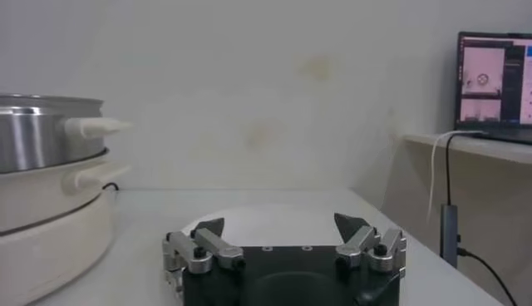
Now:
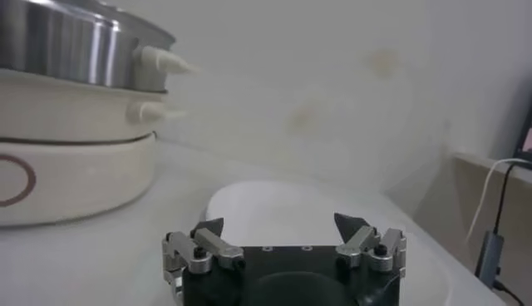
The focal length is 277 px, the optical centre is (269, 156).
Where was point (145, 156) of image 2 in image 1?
[99, 218]
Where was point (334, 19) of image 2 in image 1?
[264, 39]
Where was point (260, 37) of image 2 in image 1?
[199, 71]
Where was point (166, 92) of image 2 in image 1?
[106, 151]
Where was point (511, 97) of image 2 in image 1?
[439, 76]
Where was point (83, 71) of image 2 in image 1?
[10, 162]
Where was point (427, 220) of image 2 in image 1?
[396, 203]
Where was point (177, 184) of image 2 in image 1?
[142, 233]
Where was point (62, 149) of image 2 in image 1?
[2, 239]
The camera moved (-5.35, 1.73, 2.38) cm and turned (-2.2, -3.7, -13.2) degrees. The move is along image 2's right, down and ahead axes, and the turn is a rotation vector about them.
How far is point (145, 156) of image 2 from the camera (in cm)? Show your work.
In image 1: (99, 218)
Lens distortion: small
Without the rotation = (99, 218) rotated by (2.2, 3.7, 13.2) degrees = (115, 168)
Disparity in x = 115 - 145 = -30 px
Pixels from centre = 115 - 269 = -154 px
Depth = (focal length × move right - pixels from centre × move ahead) / disparity = (277 × (-5.35) - (-154) × 2.38) / (-30) = (-1481.95 - (-366.52)) / (-30) = -1115.43 / (-30) = 37.2 cm
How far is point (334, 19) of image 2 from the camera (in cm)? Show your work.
In image 1: (264, 39)
Lens distortion: small
Without the rotation = (264, 39) rotated by (2.2, 3.7, 13.2) degrees = (310, 30)
Disparity in x = 310 - 334 = -24 px
Pixels from centre = 310 - 269 = 41 px
Depth = (focal length × move right - pixels from centre × move ahead) / disparity = (277 × (-5.35) - 41 × 2.38) / (-24) = (-1481.95 - 97.58) / (-24) = -1579.53 / (-24) = 65.8 cm
